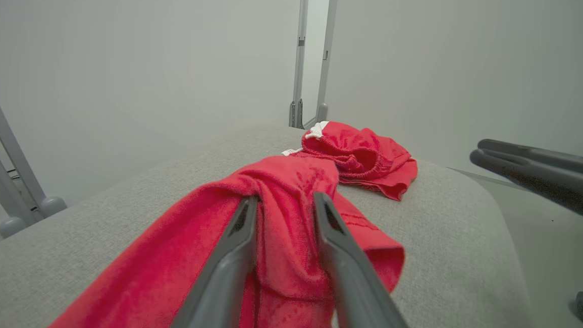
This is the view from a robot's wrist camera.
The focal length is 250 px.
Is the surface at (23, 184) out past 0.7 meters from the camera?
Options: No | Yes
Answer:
No
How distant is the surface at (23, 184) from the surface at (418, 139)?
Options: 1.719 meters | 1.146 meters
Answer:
1.146 meters
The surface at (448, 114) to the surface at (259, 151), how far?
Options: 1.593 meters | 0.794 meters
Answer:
0.794 meters
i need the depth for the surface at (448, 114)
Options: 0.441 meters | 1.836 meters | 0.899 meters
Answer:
0.899 meters
